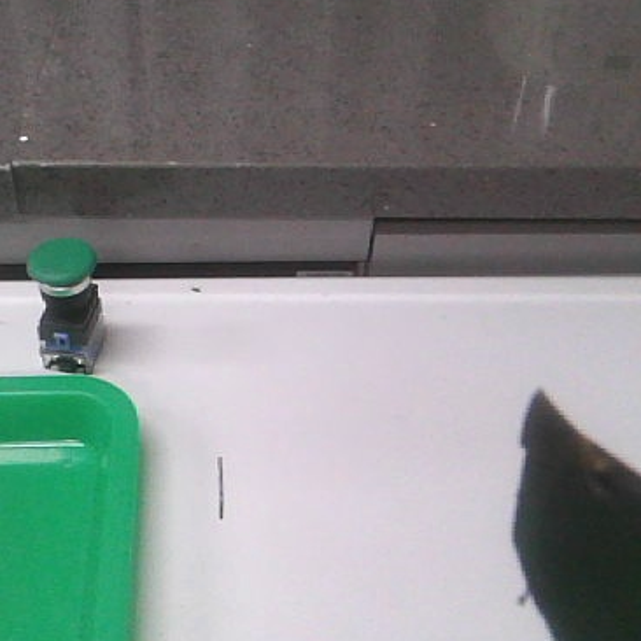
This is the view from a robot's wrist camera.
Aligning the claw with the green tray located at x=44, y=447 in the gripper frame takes 9.9 cm left and 18.9 cm down.
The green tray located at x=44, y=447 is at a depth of 46.8 cm.
